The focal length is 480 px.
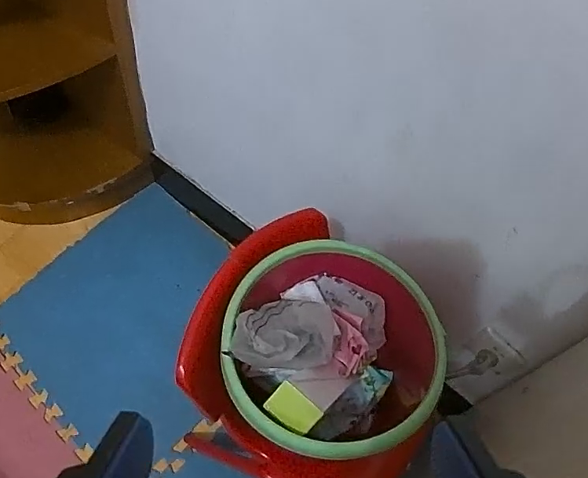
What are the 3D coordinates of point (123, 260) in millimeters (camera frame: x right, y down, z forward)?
(-397, 44, 1073)

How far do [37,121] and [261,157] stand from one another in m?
0.789

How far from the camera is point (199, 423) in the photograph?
0.876 metres

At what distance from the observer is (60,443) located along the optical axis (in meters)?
0.837

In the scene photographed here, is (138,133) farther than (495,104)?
Yes

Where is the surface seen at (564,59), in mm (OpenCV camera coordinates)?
(212, -148, 318)

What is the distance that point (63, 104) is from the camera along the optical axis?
119.2 cm

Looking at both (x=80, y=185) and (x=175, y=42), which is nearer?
(x=175, y=42)

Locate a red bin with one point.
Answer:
[348,448]

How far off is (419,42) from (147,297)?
0.812m

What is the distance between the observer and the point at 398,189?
57.2 cm

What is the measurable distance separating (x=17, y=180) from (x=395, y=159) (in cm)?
97.1

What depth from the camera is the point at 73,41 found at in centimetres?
82.7

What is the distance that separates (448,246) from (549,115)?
0.784 ft

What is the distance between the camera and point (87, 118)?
1.167 meters

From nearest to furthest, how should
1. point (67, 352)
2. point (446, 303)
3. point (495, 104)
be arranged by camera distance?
point (495, 104)
point (446, 303)
point (67, 352)

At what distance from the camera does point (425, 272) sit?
0.635 metres

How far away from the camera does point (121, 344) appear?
0.962m

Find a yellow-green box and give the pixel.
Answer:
[294, 407]
